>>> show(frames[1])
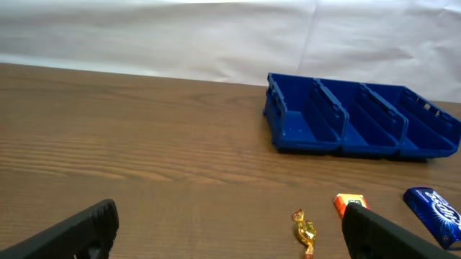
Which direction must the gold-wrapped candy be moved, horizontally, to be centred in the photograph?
left

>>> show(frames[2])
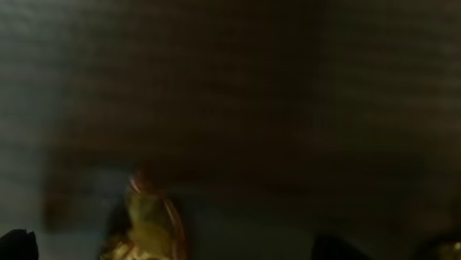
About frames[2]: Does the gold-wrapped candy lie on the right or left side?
left

